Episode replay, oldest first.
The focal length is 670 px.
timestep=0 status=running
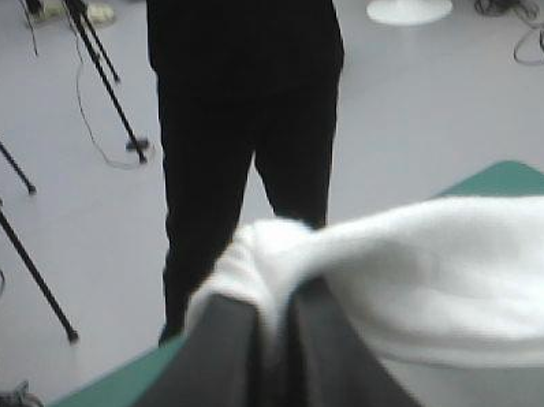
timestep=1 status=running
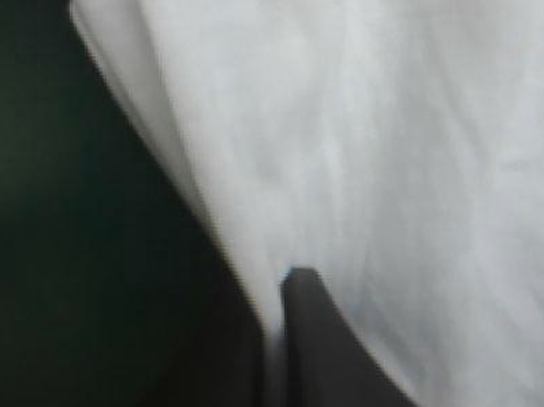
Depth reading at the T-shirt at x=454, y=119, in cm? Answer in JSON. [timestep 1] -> {"answer_cm": 13}
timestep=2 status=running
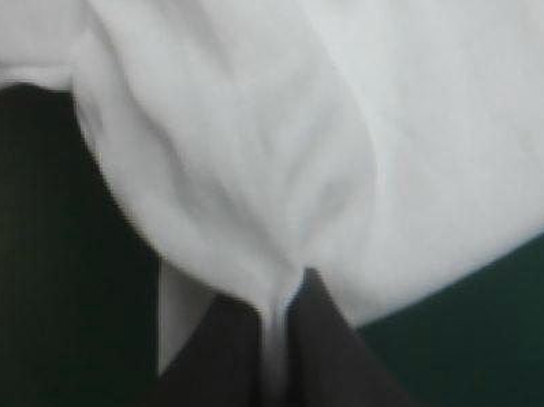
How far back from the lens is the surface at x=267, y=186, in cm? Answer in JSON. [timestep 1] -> {"answer_cm": 12}
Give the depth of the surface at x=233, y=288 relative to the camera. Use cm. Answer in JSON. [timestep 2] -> {"answer_cm": 11}
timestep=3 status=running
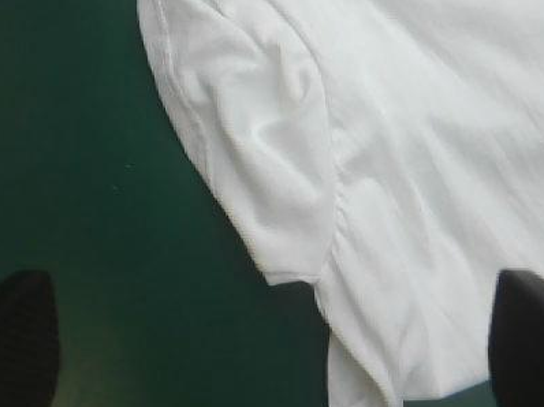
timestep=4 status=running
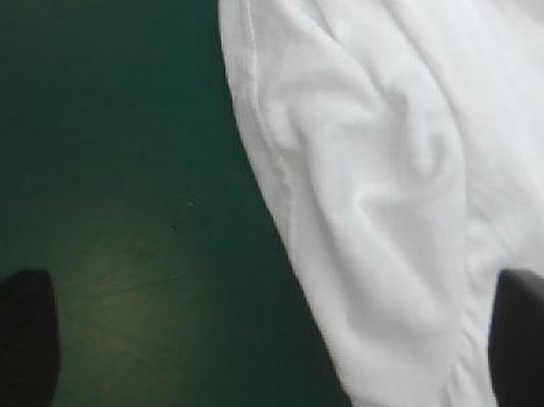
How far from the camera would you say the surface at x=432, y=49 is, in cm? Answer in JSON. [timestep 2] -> {"answer_cm": 15}
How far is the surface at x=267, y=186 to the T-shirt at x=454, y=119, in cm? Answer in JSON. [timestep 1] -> {"answer_cm": 4}
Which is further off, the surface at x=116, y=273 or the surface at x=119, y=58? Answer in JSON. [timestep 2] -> {"answer": "surface at x=116, y=273"}
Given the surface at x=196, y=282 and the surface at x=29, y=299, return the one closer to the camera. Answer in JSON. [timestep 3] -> {"answer": "surface at x=29, y=299"}
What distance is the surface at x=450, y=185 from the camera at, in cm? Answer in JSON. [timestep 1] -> {"answer_cm": 13}
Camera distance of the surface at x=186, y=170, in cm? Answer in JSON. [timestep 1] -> {"answer_cm": 11}
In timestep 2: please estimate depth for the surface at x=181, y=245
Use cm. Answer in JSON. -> {"answer_cm": 12}
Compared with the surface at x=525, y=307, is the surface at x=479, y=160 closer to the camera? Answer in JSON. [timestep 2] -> {"answer": true}
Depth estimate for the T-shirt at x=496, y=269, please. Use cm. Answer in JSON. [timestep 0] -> {"answer_cm": 12}
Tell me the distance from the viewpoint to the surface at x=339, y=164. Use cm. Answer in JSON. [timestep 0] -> {"answer_cm": 257}
